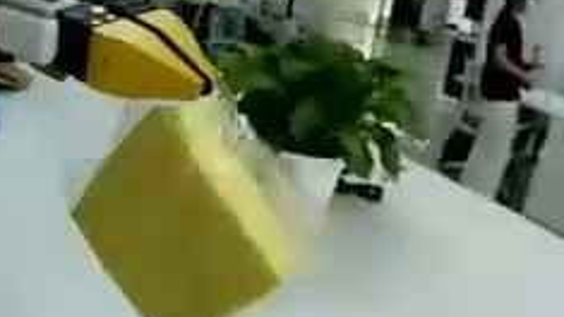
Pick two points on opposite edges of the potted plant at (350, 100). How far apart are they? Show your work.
Actual size ≈ 25.3 cm
Edges: (256, 132), (402, 84)
Size in pixels = sqrt((402 - 256)^2 + (132 - 84)^2) = 154 px
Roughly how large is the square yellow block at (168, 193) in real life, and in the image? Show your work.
Actual size ≈ 8.5 cm
Edges: (130, 130), (238, 311)
Size in pixels = sqrt((238 - 130)^2 + (311 - 130)^2) = 211 px
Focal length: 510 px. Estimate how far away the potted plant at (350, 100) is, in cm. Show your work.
Distance = focal length * actual size / size in pixels = 510 * 25.3 / 154 = 83.8 cm
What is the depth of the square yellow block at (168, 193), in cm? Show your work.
Distance = focal length * actual size / size in pixels = 510 * 8.5 / 211 = 20.5 cm
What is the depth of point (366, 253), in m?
0.807
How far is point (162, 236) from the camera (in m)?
0.201
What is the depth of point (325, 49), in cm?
76.0
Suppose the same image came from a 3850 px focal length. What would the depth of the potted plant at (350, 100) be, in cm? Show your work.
Distance = focal length * actual size / size in pixels = 3850 * 25.3 / 154 = 632.5 cm
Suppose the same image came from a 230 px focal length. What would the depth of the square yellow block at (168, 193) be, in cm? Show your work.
Distance = focal length * actual size / size in pixels = 230 * 8.5 / 211 = 9.3 cm
